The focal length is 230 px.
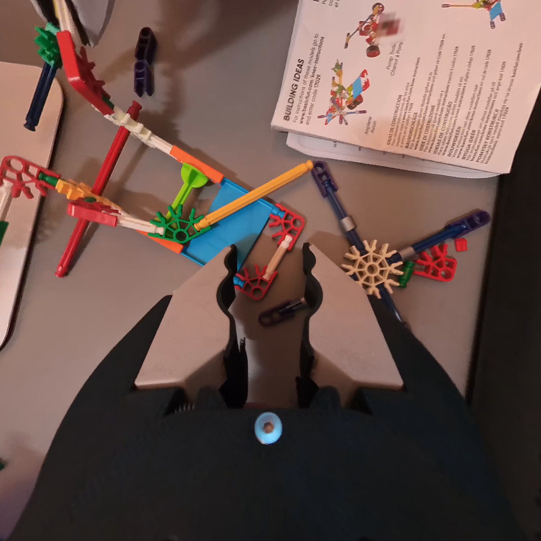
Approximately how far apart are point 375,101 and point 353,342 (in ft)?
0.496

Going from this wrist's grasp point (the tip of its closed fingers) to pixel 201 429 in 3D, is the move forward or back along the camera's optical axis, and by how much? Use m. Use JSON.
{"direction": "back", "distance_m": 0.103}

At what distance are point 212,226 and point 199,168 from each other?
38mm

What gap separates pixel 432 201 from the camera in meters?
0.152

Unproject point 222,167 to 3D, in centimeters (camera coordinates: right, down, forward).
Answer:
(-3.4, -7.4, 16.3)

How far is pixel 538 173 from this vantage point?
13.3 cm

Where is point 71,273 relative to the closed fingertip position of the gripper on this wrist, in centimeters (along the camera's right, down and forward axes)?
(-14.5, 1.7, 1.3)

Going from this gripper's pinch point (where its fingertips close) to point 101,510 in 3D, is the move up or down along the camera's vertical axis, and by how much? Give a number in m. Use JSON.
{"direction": "down", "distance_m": 0.057}

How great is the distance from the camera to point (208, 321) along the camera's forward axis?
80mm

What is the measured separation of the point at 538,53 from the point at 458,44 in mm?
42

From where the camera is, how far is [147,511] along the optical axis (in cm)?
3.9

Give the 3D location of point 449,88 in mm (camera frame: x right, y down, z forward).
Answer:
(107, -109, 137)

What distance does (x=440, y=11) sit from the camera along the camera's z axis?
13.9cm

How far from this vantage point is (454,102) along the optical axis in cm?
13.6

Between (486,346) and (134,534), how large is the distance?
17.9 centimetres

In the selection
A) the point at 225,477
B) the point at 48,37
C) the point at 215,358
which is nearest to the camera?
the point at 225,477

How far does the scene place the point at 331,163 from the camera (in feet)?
0.521

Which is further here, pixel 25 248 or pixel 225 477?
pixel 25 248

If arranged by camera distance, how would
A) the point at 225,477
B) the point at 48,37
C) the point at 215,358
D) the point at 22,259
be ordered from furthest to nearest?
the point at 22,259 > the point at 48,37 > the point at 215,358 > the point at 225,477

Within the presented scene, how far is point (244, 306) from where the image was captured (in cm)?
15.6

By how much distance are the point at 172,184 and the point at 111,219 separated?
0.165 feet

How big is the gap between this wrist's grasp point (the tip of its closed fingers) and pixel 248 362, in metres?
0.079

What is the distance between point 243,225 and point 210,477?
13.3cm

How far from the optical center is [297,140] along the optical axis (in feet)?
0.504

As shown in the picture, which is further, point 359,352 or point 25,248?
point 25,248

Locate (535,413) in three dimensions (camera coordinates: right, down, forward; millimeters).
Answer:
(141, 76, 120)

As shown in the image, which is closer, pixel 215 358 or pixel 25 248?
pixel 215 358
